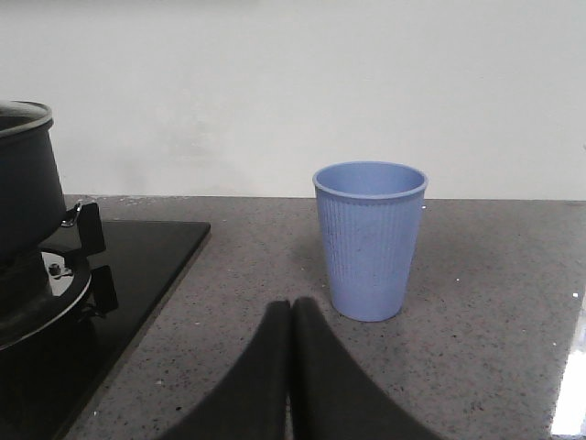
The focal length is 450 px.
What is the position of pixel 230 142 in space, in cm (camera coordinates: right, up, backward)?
(-7.6, 8.5, -57.4)

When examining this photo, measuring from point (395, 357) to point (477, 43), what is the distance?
369 millimetres

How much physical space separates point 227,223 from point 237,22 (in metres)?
0.229

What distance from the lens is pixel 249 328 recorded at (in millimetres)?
339

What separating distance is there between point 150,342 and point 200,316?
0.139ft

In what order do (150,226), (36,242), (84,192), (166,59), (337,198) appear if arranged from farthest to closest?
(84,192) → (166,59) → (150,226) → (36,242) → (337,198)

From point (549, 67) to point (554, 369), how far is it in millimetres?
355

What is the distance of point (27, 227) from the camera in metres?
0.320

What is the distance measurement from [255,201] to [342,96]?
0.170m

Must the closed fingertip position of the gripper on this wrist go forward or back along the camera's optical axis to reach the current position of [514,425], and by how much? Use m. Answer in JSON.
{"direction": "forward", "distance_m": 0.135}

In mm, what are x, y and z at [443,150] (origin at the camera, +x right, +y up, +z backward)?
(187, 71, -552)

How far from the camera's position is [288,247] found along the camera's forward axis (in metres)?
0.465

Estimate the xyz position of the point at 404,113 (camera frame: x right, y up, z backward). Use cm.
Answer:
(13.6, 11.4, -53.8)

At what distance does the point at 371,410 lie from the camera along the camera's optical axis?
0.219 feet

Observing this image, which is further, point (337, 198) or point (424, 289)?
point (424, 289)

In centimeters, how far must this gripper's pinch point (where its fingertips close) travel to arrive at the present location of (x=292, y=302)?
25.6

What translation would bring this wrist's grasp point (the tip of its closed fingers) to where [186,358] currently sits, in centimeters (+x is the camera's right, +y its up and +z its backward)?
(-7.4, -7.0, -19.4)

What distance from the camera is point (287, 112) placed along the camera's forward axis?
552 millimetres

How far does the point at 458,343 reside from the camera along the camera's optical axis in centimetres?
31.6

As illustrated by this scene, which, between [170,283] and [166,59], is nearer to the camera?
[170,283]

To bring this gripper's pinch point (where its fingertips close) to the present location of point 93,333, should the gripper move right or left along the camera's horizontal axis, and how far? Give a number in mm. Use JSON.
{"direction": "left", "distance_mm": 145}

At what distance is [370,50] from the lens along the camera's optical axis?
1.690ft

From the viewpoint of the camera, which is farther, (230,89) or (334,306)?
(230,89)

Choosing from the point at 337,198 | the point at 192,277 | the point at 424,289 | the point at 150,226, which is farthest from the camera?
the point at 150,226

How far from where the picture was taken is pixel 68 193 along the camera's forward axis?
2.043 ft

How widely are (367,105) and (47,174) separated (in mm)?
353

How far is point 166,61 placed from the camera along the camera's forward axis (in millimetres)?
540
